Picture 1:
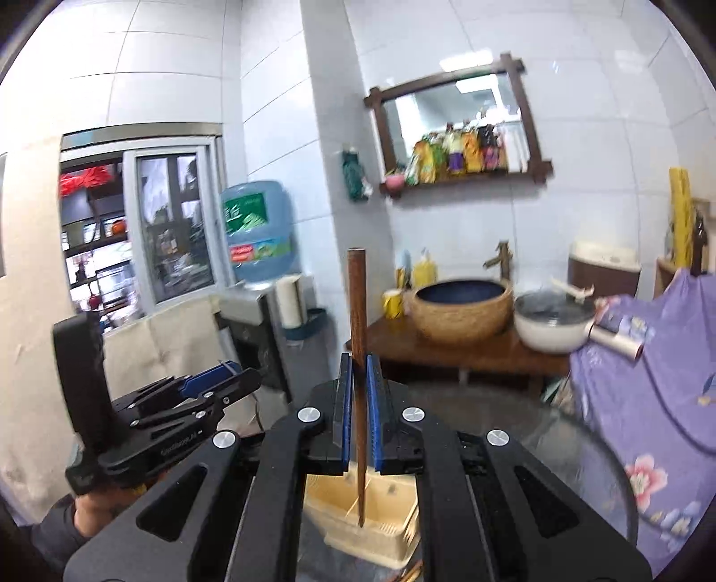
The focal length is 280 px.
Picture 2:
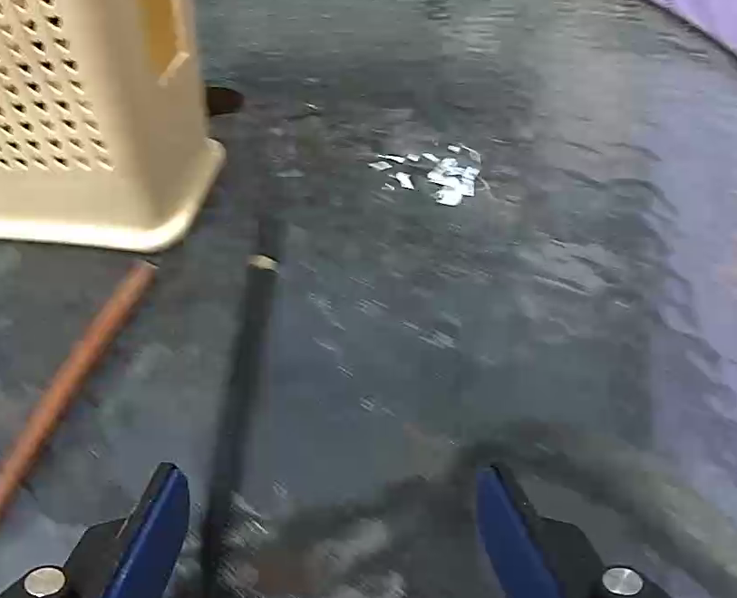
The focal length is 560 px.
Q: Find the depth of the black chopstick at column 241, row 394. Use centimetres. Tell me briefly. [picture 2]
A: Looks like 15.1 centimetres.
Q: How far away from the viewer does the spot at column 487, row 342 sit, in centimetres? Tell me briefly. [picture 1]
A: Approximately 81.8 centimetres.
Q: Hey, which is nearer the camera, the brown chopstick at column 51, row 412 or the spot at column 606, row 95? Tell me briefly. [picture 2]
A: The brown chopstick at column 51, row 412, it seems.
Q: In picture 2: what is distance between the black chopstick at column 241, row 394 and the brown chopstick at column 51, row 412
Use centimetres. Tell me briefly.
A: Around 5.6 centimetres, point to point.
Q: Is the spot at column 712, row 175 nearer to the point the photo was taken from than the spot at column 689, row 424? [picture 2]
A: No
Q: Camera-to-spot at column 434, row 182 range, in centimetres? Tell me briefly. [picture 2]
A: Depth: 21.0 centimetres.
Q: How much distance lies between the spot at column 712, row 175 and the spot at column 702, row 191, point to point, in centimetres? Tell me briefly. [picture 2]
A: Approximately 2.0 centimetres.
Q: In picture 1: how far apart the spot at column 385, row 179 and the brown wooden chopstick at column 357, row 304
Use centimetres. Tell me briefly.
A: ~116.6 centimetres
